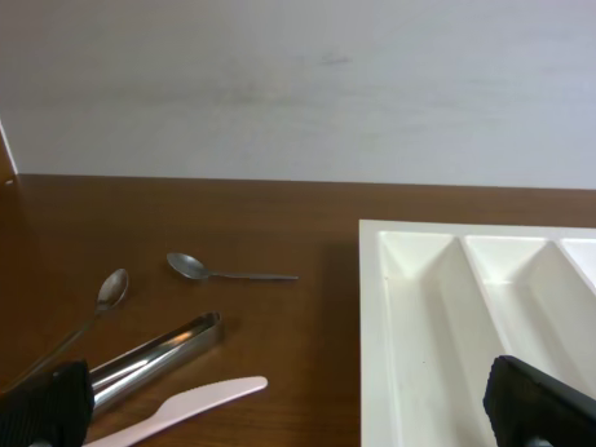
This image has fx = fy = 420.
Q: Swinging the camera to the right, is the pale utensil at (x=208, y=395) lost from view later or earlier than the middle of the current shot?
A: earlier
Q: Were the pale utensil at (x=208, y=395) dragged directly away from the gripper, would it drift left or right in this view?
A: left
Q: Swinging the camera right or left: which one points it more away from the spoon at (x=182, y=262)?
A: right
